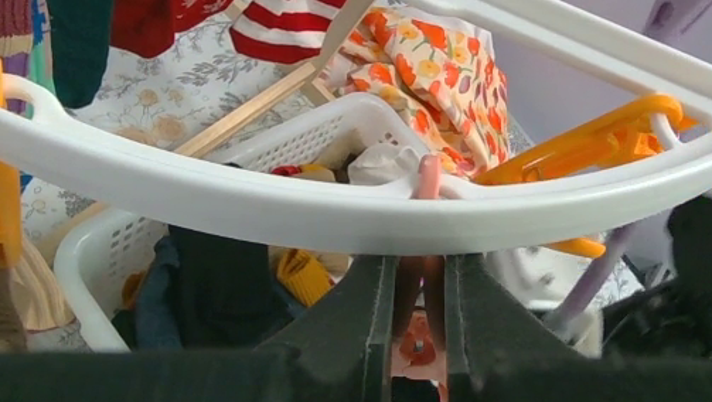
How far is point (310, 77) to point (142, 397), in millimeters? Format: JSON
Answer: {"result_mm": 681}
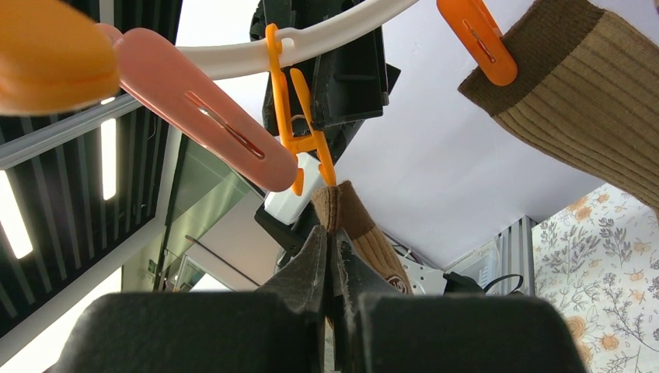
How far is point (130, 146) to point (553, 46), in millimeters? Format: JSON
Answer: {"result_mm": 3624}
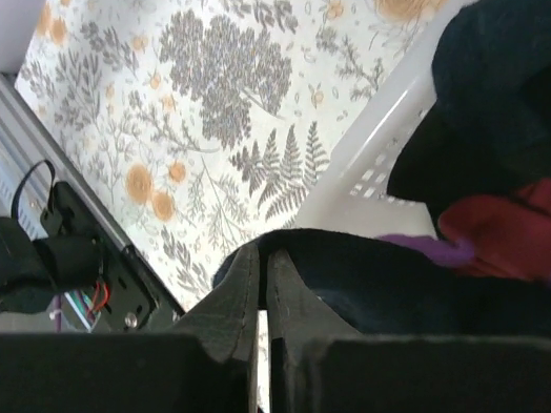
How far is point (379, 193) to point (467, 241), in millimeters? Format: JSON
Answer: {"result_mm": 54}
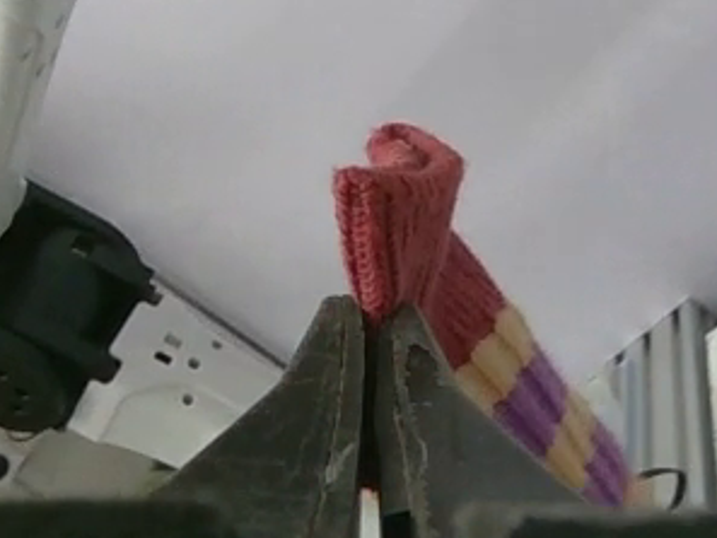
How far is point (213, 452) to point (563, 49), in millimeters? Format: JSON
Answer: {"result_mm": 641}
